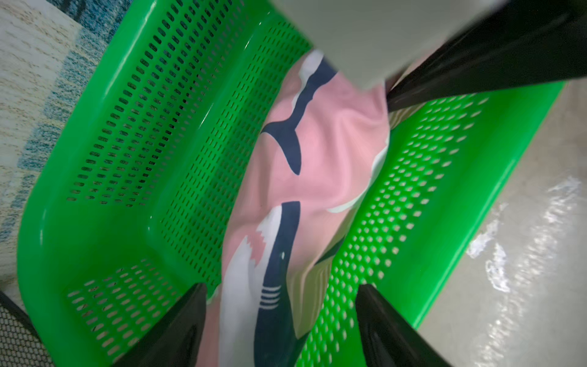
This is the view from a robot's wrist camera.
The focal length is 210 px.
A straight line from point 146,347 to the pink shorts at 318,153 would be 4 inches long.
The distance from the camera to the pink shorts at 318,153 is 4 inches.
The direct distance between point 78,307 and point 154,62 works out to 8 inches.
